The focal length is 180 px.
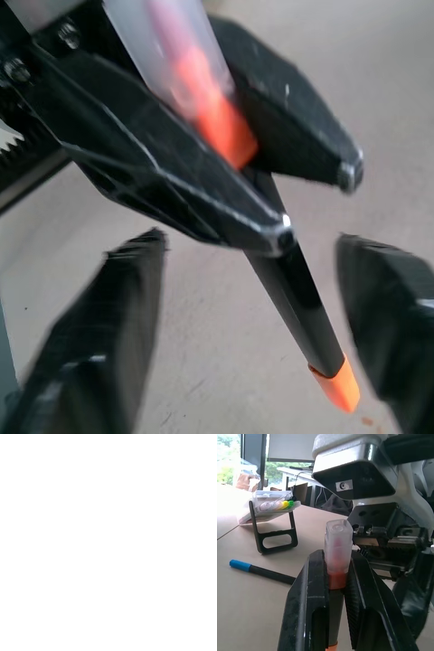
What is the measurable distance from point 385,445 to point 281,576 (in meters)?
0.222

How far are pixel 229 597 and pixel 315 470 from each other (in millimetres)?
197

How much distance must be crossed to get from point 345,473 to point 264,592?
19.9 centimetres

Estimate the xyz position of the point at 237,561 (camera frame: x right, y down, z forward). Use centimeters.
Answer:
(-13.9, 2.9, 27.3)

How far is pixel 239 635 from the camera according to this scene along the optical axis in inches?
7.01

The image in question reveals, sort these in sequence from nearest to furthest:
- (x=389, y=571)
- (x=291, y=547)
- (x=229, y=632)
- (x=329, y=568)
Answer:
(x=329, y=568) → (x=389, y=571) → (x=229, y=632) → (x=291, y=547)

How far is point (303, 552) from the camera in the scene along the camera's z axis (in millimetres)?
350

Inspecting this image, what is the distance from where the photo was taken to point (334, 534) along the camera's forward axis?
0.071m

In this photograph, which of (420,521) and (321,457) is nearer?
(321,457)

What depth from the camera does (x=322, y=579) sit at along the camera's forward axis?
0.068 m

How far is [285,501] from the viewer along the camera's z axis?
0.317 m

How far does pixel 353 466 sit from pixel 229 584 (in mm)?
225

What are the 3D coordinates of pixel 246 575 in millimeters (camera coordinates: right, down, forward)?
(-117, 49, 258)

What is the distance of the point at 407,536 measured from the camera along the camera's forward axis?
116 millimetres

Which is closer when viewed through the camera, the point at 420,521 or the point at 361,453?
the point at 361,453

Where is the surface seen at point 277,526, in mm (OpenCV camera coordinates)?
(-112, -37, 416)

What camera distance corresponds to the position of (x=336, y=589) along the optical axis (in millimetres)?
78

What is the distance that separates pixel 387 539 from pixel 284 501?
23.9cm

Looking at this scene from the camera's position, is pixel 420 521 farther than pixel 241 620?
No

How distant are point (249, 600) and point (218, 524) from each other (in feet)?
0.756

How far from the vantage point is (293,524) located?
357mm

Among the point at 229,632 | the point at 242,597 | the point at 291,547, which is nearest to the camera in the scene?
the point at 229,632

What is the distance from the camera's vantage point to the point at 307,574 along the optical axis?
71 millimetres
